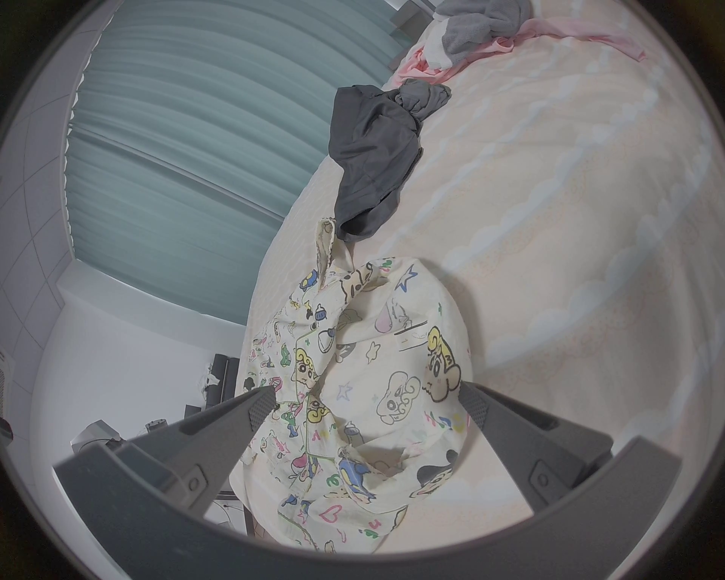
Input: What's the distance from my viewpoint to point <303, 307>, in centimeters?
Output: 32
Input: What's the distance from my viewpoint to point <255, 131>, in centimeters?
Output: 94
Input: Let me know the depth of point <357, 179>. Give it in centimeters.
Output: 34
